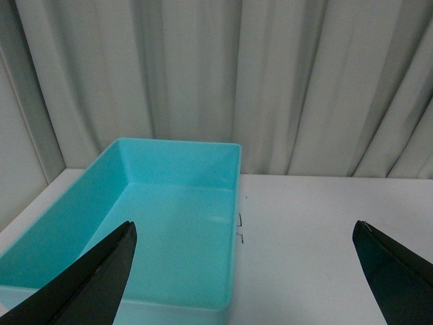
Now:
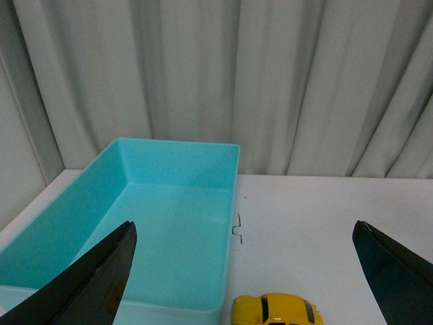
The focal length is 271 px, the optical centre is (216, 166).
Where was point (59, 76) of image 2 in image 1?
[61, 75]
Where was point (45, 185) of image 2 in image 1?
[46, 184]
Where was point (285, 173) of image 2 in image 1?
[286, 173]
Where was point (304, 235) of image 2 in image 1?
[305, 235]
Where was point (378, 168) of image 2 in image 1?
[379, 168]
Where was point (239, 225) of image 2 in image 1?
[240, 225]
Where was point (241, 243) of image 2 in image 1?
[242, 243]
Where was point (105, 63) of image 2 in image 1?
[106, 62]
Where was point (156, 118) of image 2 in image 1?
[158, 118]
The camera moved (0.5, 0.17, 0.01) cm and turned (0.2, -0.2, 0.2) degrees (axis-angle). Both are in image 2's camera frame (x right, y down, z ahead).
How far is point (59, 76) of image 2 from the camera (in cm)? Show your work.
In image 1: (61, 75)
Lens distortion: small
With the camera's turn undone = (61, 75) rotated by (-0.2, 0.2, -0.2) degrees = (62, 77)
Shift in x = 62 - 59 = 3 px, too small to triangulate
Estimated depth ≈ 47.9 cm
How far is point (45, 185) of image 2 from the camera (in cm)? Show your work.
In image 1: (46, 184)
Lens distortion: small
With the camera's turn undone = (46, 184) rotated by (-0.2, 0.2, -0.2) degrees = (47, 186)
Shift in x = 47 - 45 = 2 px, too small to triangulate
Estimated depth ≈ 56.0 cm
